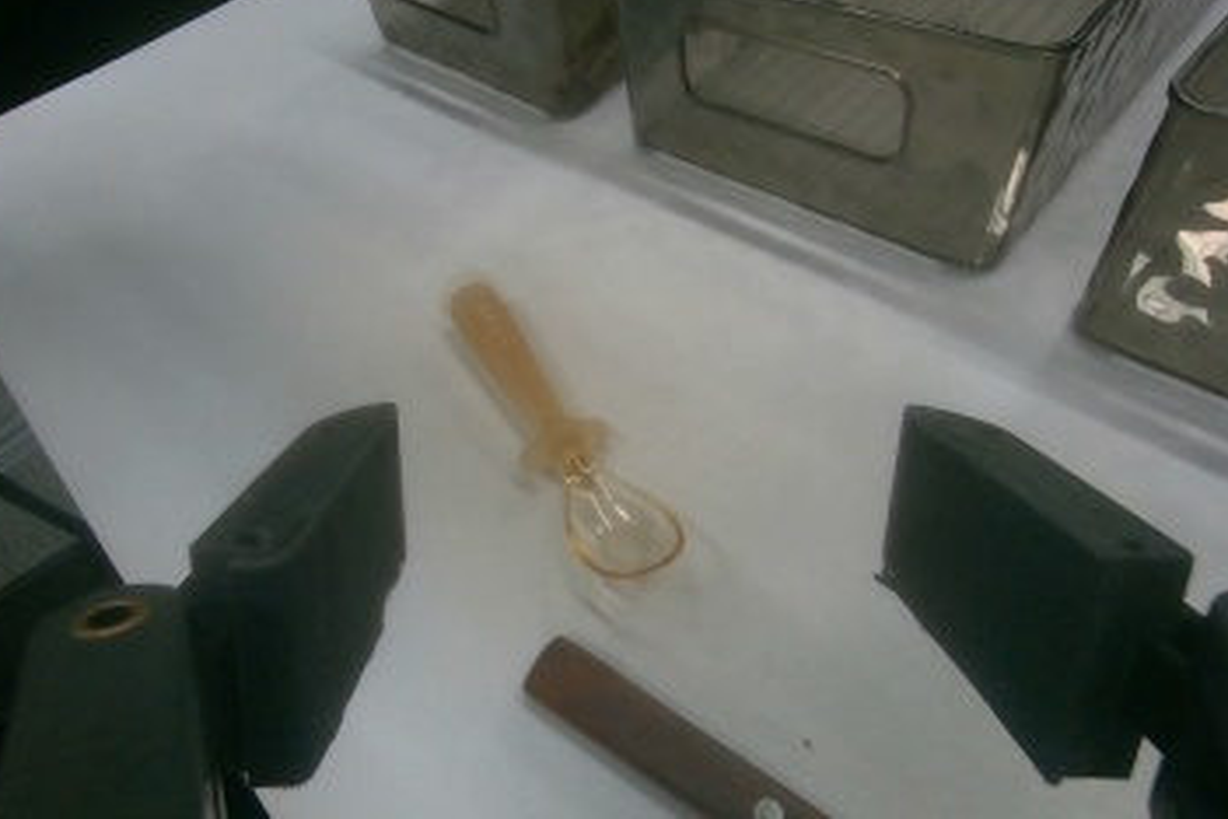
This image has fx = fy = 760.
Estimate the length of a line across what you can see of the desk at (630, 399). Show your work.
True span: about 39.5 cm
Edges: (19, 399), (1222, 399)
Apparent span = 1222 - 19 = 1203 px
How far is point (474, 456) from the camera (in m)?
0.235
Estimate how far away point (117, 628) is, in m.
0.063
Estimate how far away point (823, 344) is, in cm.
23.8
